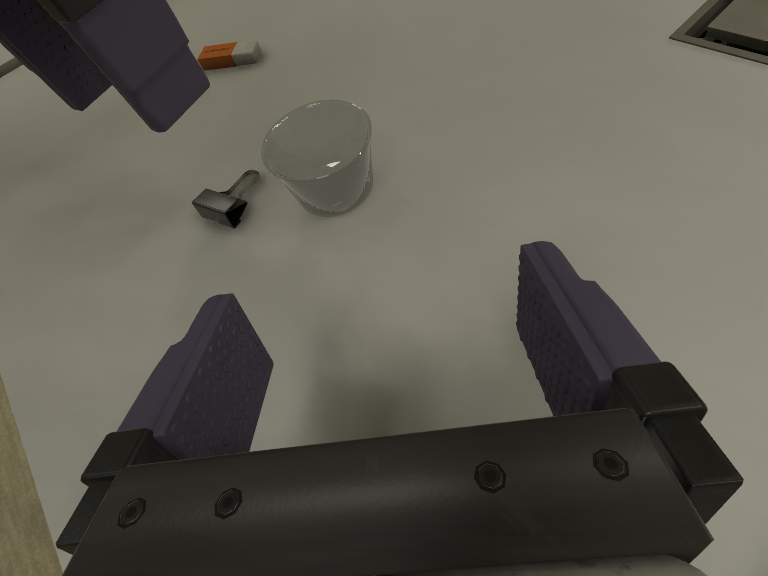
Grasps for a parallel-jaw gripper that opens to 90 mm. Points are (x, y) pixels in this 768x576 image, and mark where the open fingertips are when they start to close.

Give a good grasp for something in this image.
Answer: [[189, 193], [271, 216]]

